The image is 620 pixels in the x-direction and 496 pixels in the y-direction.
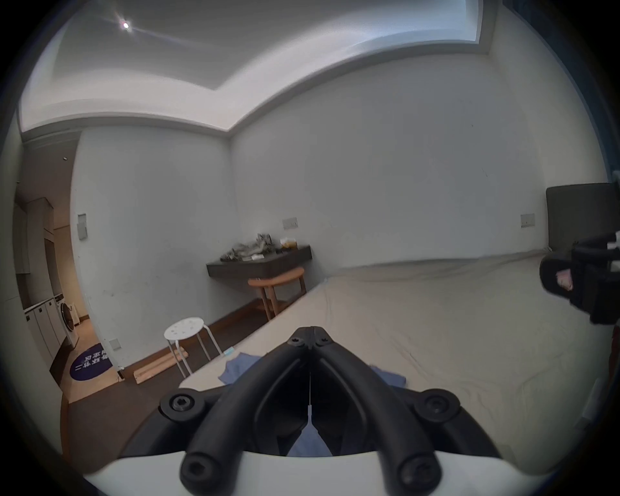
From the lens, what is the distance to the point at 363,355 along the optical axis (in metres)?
0.524

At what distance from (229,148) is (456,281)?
2749 millimetres

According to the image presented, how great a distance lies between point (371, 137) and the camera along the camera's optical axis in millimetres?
1274

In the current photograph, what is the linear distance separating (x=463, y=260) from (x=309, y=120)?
1806mm

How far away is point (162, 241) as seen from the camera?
4.518 feet

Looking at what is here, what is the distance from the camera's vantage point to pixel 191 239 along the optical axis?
1.638 m

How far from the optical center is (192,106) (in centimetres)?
131.6

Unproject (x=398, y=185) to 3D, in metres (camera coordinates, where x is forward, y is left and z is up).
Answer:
(1.263, -0.683, 0.487)

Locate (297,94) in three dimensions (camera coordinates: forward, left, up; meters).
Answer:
(1.473, 0.136, 1.608)

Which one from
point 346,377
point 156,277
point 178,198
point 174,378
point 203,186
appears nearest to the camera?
point 346,377

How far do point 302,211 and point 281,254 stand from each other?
50.2 cm

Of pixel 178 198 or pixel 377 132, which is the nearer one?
pixel 377 132

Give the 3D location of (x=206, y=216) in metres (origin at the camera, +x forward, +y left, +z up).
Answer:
(1.807, 1.144, 0.360)

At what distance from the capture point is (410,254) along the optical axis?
1.321m

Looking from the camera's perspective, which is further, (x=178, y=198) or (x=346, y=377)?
(x=178, y=198)

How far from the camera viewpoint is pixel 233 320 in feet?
6.384

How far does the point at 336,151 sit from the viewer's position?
1.448m

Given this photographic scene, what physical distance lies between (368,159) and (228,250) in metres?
1.752

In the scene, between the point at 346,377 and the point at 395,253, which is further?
the point at 395,253

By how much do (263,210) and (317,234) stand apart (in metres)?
0.717

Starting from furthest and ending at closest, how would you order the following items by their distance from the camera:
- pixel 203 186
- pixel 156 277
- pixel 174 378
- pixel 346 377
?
pixel 203 186 > pixel 156 277 > pixel 174 378 > pixel 346 377

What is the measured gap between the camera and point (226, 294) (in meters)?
1.930

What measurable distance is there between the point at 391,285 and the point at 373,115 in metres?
1.353
